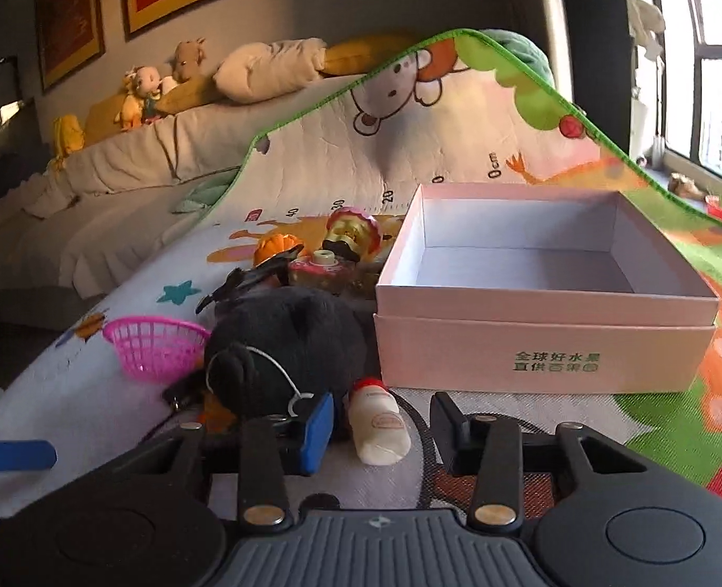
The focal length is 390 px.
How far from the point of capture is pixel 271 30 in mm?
1296

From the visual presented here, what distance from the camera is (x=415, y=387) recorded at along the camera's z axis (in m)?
0.219

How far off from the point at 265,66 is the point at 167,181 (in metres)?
0.682

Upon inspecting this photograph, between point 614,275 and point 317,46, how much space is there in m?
1.198

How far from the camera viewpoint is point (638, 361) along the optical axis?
176mm

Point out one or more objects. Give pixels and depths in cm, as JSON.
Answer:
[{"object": "little white bottle", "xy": [378, 430], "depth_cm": 17.3}, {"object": "pink box", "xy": [542, 358], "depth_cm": 18.9}]

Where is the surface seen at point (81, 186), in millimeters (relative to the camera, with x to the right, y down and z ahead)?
(-1464, -569, 1614)

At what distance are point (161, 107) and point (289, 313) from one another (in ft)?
5.450

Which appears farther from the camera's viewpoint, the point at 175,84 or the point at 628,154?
the point at 175,84

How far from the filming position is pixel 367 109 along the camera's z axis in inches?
27.90

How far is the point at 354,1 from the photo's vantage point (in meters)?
1.179

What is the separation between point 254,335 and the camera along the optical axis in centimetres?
18.2

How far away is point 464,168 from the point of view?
0.633m

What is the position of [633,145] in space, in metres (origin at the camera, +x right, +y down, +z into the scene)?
(1.067, -0.600, 1.199)

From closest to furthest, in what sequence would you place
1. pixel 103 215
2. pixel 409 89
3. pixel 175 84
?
pixel 409 89, pixel 103 215, pixel 175 84

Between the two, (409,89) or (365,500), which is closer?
(365,500)

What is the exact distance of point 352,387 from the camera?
203 mm

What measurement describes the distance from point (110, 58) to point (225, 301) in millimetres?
2099
